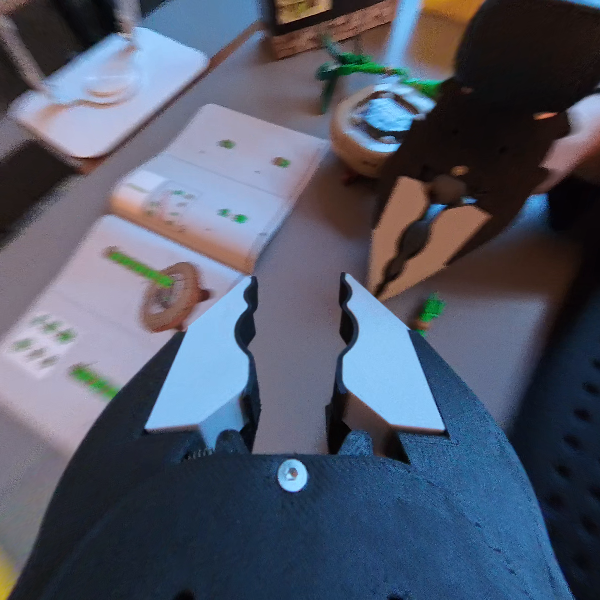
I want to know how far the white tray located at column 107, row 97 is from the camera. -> Approximately 33.1 centimeters
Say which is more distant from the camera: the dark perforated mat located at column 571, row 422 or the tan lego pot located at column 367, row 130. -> The tan lego pot
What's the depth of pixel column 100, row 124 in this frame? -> Approximately 32.2 centimeters
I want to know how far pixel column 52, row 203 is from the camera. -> Approximately 29.2 centimeters
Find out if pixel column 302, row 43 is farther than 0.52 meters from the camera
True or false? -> False
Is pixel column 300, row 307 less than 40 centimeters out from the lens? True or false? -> True
